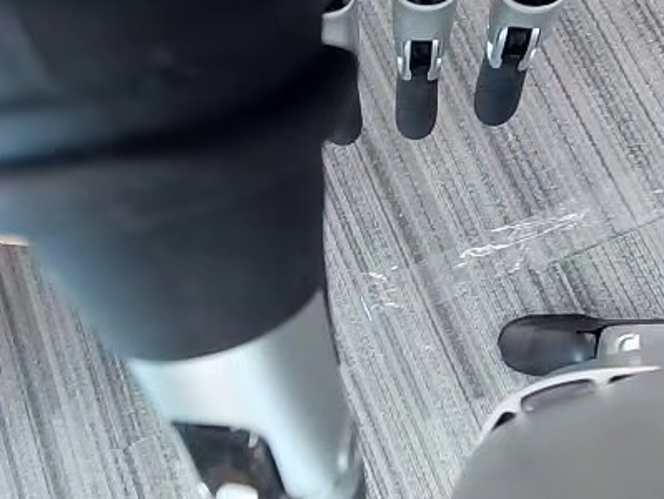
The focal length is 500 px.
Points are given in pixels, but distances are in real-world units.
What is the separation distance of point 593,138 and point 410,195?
0.687 feet

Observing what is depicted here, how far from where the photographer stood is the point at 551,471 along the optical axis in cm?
16.4

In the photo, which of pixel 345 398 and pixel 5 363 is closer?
pixel 345 398

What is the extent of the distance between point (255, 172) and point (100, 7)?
1.8 centimetres

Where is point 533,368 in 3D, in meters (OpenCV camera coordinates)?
(0.214, 0.126, 0.527)

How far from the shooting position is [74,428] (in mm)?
763

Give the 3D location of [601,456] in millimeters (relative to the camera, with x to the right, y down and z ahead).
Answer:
(87, 67, 158)

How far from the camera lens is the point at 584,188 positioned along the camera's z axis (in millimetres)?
533

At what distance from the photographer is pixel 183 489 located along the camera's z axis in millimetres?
691

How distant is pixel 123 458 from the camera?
72.8 cm

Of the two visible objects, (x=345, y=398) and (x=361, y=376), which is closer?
(x=345, y=398)

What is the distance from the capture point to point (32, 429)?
2.599 ft

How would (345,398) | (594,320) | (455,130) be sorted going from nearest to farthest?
(345,398) → (594,320) → (455,130)

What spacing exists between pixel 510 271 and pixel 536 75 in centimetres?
22.5

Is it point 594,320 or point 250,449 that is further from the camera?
point 594,320

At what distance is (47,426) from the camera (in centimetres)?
78.1

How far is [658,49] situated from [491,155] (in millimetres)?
200

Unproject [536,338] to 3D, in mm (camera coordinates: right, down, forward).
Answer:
(216, 94, 523)

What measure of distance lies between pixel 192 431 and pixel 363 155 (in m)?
0.586

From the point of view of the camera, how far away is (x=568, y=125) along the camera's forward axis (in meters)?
0.544

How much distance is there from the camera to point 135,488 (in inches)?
28.26

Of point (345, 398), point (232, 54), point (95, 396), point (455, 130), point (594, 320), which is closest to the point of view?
point (232, 54)

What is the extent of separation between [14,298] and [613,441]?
88.9cm
